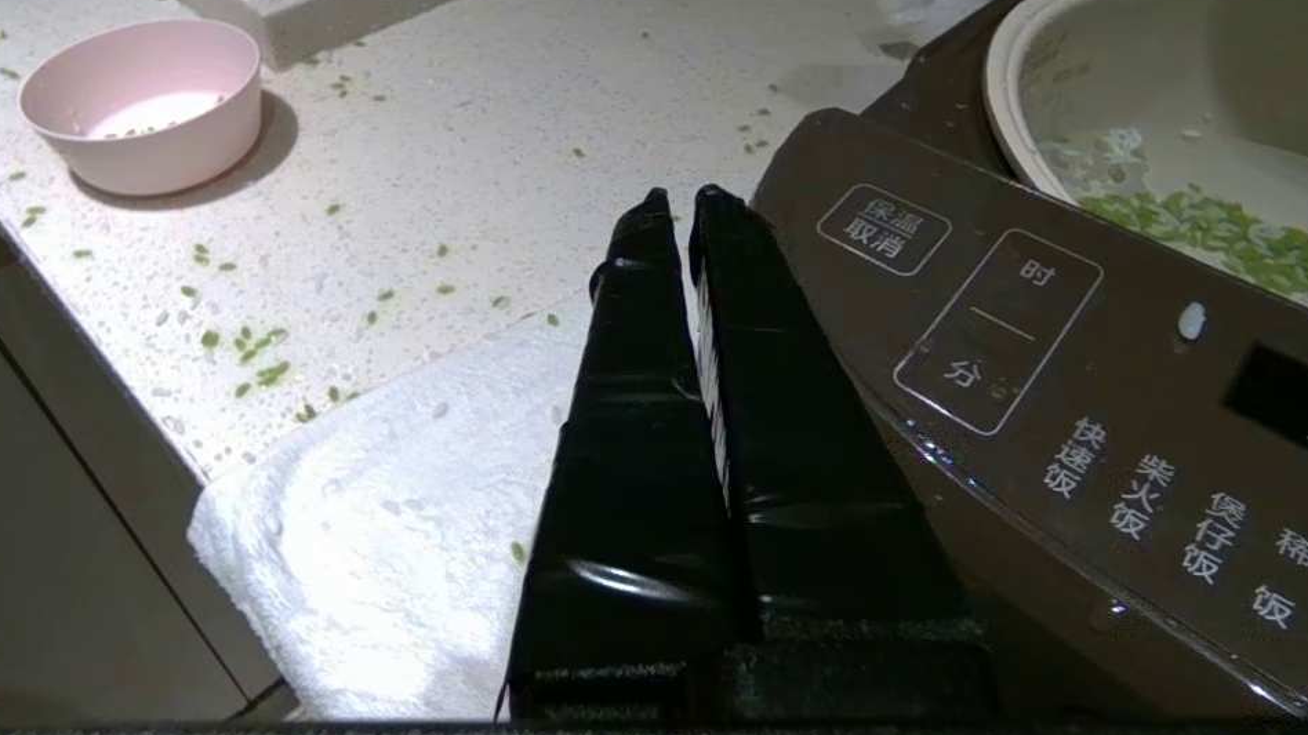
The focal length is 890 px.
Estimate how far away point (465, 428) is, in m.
0.327
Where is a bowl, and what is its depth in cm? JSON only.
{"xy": [141, 101], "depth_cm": 48.9}
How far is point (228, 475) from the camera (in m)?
0.312
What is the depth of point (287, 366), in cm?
35.9
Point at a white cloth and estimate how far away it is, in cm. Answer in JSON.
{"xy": [355, 535], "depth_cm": 29.8}
